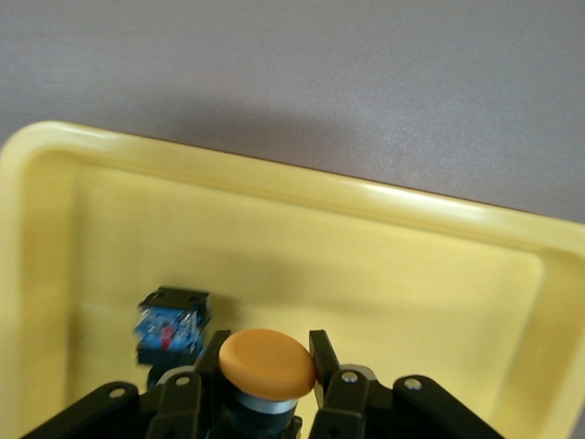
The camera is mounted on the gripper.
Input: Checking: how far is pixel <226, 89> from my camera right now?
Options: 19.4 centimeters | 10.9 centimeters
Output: 19.4 centimeters
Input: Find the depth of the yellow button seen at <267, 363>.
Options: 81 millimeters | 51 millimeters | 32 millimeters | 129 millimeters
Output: 129 millimeters
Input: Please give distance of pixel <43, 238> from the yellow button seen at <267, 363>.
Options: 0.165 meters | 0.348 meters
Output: 0.165 meters
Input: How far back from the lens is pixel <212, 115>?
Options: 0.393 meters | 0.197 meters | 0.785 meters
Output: 0.197 meters
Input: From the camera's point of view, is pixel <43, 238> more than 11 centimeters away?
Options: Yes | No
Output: Yes
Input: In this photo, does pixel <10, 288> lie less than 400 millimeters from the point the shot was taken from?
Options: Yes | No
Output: Yes
